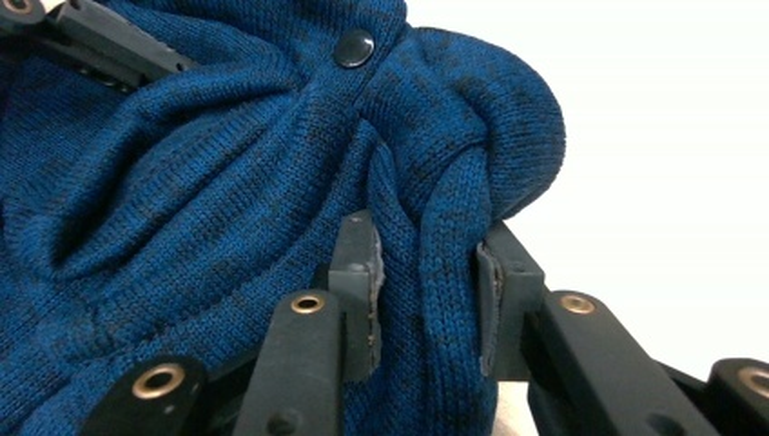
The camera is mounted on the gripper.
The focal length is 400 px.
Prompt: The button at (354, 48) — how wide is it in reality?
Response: Best guess: 0.010m.

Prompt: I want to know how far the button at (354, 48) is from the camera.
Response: 0.095m.

